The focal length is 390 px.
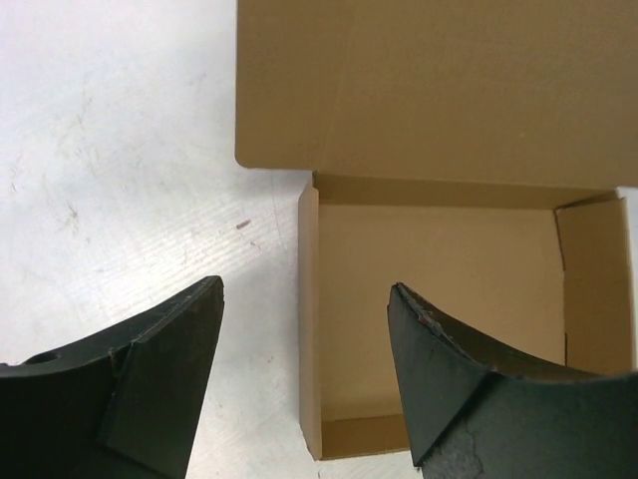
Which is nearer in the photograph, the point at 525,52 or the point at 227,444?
the point at 525,52

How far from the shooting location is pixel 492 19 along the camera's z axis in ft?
0.623

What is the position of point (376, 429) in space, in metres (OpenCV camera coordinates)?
(0.046, 0.143, 0.301)

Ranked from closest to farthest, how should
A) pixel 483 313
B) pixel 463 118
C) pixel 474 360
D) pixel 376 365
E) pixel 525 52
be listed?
1. pixel 474 360
2. pixel 525 52
3. pixel 463 118
4. pixel 376 365
5. pixel 483 313

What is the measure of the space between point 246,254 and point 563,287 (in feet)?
0.977

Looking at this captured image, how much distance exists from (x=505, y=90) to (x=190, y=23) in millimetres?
247

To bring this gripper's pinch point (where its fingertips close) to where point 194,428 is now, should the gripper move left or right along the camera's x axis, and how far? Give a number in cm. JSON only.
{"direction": "left", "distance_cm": 3.3}

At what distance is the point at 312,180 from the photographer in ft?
0.890

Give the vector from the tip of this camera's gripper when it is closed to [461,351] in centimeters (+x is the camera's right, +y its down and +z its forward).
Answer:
(3.5, 0.5, -6.8)

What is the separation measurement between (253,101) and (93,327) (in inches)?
8.12

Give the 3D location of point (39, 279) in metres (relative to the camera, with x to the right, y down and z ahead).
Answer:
(-0.202, 0.026, 0.282)

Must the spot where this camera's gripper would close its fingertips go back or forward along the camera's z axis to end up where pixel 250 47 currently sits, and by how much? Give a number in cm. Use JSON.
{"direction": "forward", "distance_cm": 3.5}

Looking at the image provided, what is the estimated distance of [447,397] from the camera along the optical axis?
8.1 centimetres

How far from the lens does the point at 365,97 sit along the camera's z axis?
0.220 metres

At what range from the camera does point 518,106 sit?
240mm

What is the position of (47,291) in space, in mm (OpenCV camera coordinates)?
(-196, 35, 282)

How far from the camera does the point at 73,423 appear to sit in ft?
0.201

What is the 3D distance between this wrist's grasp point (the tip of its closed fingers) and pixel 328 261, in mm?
177

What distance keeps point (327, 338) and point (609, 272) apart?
24.6 cm

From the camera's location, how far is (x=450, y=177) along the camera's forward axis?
0.947 feet

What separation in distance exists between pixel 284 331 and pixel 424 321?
22.7cm

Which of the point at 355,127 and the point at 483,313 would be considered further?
the point at 483,313

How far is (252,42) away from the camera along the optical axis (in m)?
0.182

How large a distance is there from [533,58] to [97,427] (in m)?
0.252

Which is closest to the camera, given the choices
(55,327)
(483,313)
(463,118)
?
(463,118)

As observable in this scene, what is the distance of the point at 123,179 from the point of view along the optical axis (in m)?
0.298

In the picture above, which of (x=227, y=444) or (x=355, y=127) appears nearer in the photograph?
(x=355, y=127)
